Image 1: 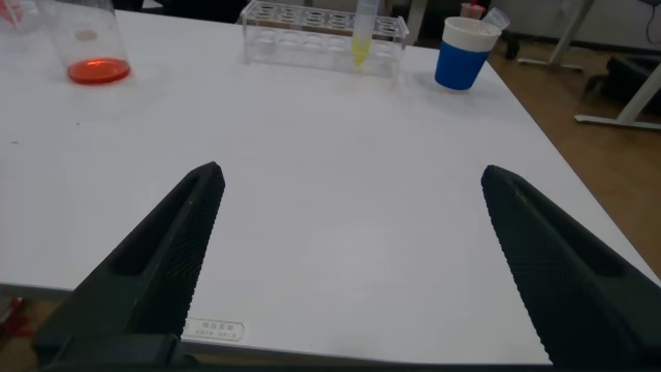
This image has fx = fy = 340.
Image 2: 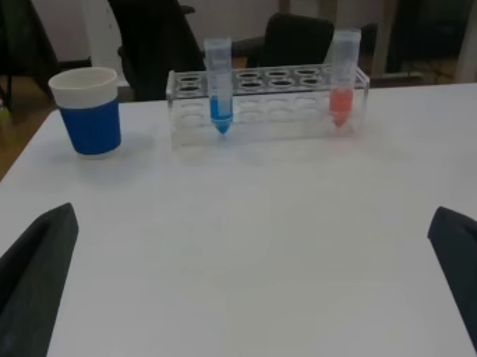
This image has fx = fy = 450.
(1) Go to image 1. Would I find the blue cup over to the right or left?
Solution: right
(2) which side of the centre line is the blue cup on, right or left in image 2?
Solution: left
